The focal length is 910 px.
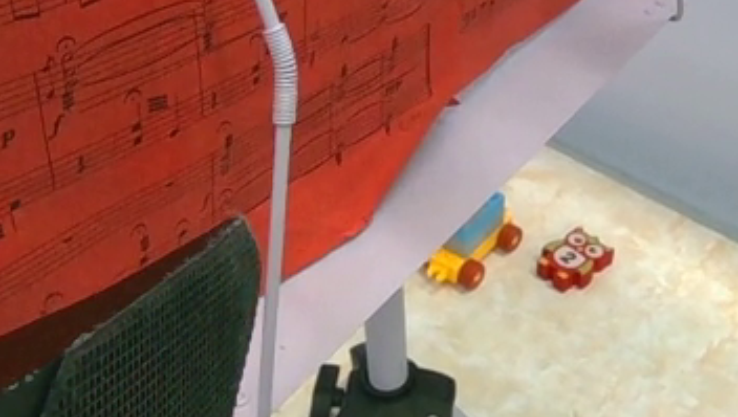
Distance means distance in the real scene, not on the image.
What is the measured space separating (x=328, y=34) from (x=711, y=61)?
2.484 feet

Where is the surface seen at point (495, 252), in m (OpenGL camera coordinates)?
(0.130, -0.044, -0.916)

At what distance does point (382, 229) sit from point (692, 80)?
740mm

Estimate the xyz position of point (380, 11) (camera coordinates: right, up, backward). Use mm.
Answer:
(4, 54, -246)

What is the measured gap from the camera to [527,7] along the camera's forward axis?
0.34m

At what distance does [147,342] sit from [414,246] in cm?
16.0

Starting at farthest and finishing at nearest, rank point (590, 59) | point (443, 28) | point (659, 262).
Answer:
point (659, 262) > point (590, 59) > point (443, 28)

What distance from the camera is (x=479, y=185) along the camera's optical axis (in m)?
0.29

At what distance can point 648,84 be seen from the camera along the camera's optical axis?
962mm

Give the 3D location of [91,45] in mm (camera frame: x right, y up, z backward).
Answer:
(-51, 31, -176)

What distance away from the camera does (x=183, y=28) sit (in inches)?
7.52

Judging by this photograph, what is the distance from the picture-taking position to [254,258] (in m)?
0.15

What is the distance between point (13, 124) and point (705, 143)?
2.908ft

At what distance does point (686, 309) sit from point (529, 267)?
158 mm

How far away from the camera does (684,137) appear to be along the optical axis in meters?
0.96

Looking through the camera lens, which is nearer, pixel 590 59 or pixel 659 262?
pixel 590 59

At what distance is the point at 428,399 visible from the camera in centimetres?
45.5

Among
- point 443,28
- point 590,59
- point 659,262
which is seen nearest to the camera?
point 443,28

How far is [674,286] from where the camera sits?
863 mm

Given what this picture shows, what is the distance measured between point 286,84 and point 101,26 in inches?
1.41

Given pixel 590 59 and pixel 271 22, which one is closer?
pixel 271 22

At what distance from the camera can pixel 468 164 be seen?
0.30m

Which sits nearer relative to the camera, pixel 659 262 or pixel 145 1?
pixel 145 1
